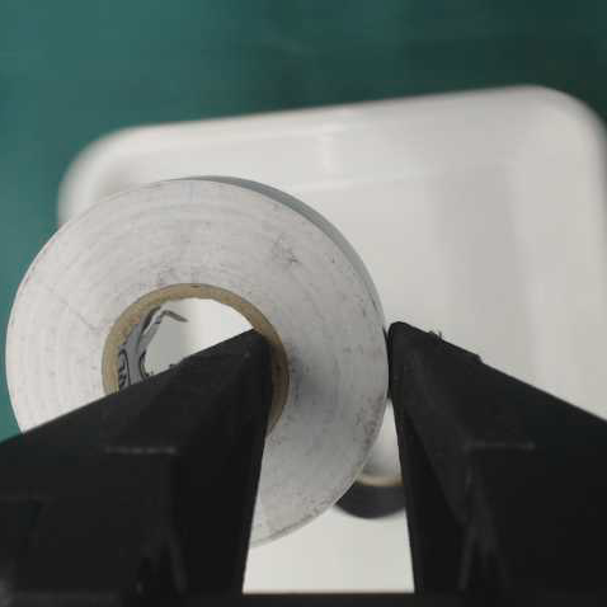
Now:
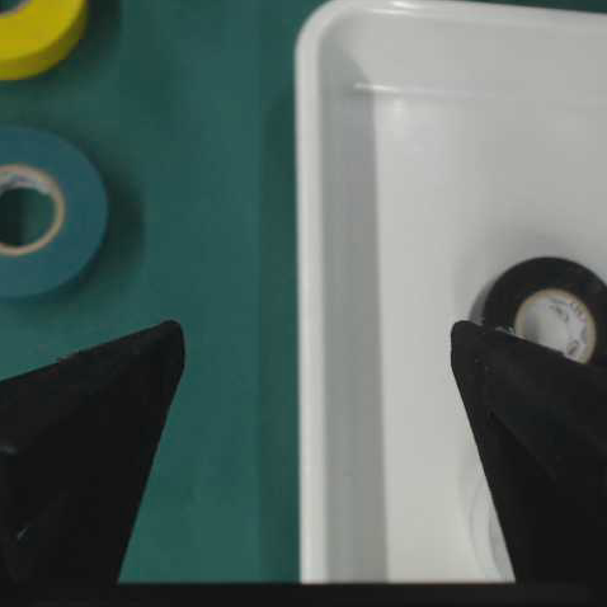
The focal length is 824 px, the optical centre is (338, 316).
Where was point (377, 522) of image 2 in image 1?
out of view
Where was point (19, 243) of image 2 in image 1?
out of view
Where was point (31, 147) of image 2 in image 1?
out of view
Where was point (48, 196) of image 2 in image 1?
out of view
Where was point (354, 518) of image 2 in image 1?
out of view
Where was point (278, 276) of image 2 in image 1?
hidden
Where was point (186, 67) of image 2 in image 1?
out of view
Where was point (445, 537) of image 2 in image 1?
out of view
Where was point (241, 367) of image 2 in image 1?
hidden
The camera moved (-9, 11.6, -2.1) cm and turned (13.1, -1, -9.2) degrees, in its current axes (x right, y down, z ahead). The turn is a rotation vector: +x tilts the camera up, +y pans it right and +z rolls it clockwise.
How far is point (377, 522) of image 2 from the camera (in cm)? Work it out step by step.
Match in image 1: out of view, so can't triangulate
Depth by eye ~ 34.4 cm
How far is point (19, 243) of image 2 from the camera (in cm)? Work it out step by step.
Match in image 1: out of view, so can't triangulate
Depth by eye ~ 33.8 cm
